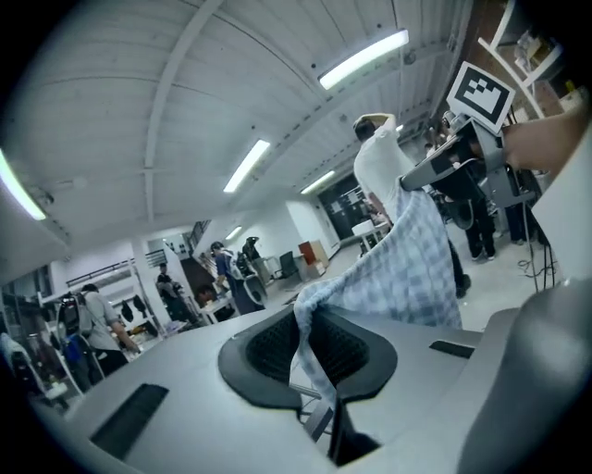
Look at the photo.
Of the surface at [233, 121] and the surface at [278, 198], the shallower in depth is the surface at [233, 121].
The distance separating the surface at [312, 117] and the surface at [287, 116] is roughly 0.43 m.
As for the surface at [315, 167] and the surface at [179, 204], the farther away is the surface at [315, 167].
